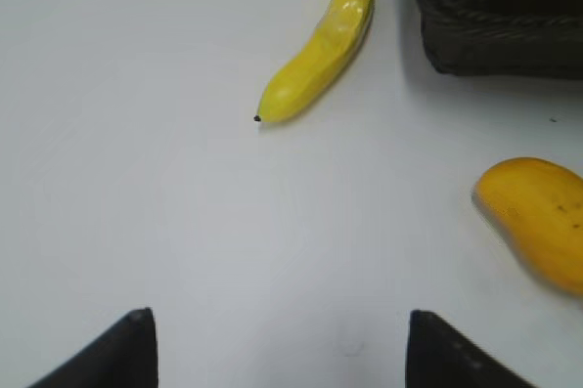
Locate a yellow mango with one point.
column 534, row 221
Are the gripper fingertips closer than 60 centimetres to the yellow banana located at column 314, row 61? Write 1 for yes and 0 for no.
1
